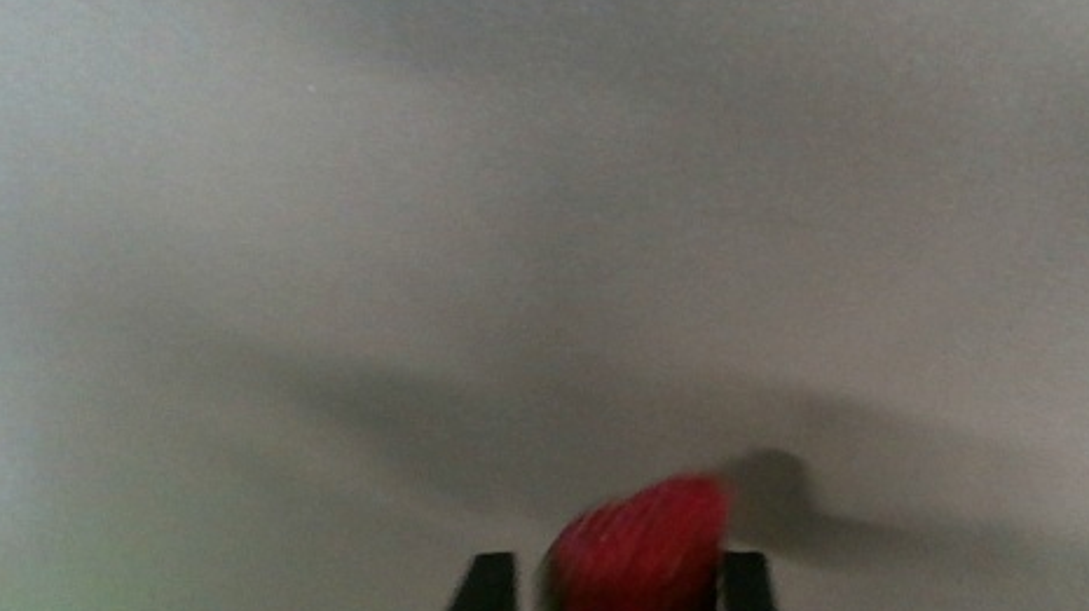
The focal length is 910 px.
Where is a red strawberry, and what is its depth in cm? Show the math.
Position in the image: (633, 567)
Edges: (549, 561), (714, 580)
Apparent size = √((714 - 549)² + (580 - 561)²) = 166 px
Real size ≈ 2.7 cm
Distance from the camera = focal length × real size / apparent size = 910 × 2.7 / 166 = 14.8 cm
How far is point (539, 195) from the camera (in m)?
0.167
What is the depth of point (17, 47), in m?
0.205
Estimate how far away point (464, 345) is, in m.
0.186
